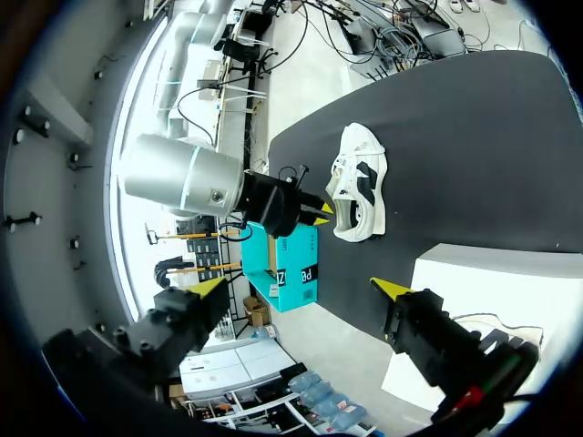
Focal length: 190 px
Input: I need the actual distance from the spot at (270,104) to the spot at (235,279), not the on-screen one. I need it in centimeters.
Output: Approx. 315.5 cm.
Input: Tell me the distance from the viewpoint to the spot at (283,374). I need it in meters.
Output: Approx. 2.010 m.
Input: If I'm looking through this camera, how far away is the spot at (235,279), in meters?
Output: Approx. 3.341 m.
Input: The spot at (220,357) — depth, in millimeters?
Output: Approx. 2339 mm.
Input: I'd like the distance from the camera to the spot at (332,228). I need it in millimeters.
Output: Approx. 582 mm.
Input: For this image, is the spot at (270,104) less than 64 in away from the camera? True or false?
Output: False.
